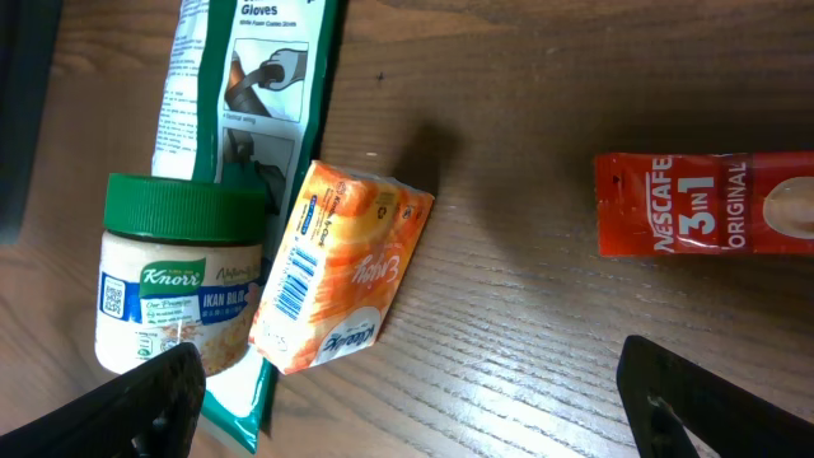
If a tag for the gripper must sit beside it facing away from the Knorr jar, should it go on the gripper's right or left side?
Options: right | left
right
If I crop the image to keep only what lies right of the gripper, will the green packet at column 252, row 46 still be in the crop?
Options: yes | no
no
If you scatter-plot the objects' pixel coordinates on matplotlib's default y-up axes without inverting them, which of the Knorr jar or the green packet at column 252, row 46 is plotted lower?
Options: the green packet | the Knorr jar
the green packet
